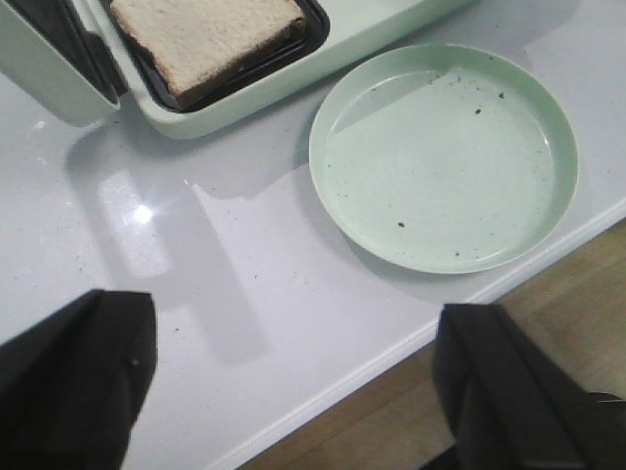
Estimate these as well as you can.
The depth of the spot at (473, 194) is 39 centimeters.
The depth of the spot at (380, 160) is 40 centimeters.
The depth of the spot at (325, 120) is 41 centimeters.
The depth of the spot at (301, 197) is 40 centimeters.
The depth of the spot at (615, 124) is 40 centimeters.
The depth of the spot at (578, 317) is 118 centimeters.
